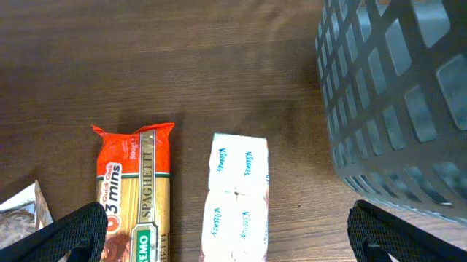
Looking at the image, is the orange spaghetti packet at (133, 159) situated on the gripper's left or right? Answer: Left
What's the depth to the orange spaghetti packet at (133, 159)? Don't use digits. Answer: Twenty-six centimetres
